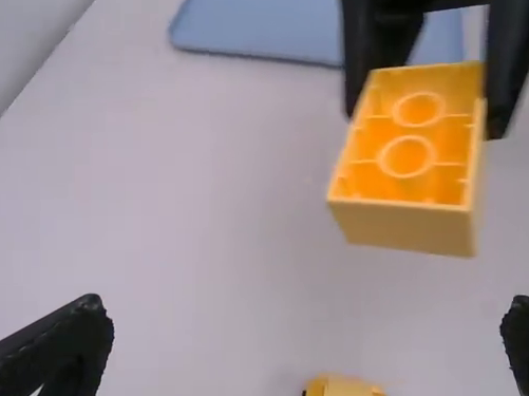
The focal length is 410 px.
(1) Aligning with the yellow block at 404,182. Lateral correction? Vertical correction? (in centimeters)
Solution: Right by 2.3 cm, then up by 2.9 cm.
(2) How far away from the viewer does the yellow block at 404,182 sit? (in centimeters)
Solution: 9.3 cm.
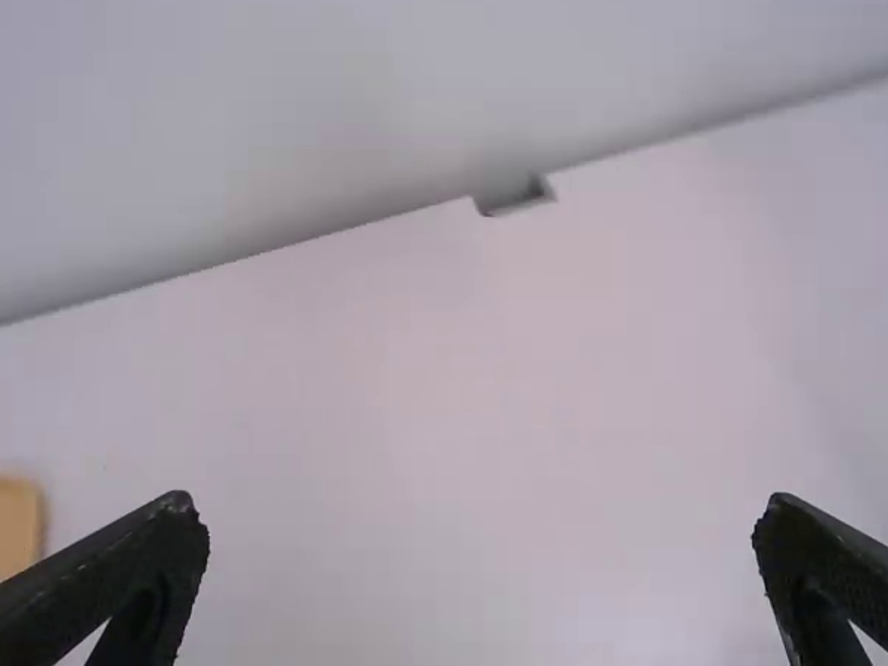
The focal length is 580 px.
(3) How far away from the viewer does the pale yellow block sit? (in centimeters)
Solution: 34.7 cm.
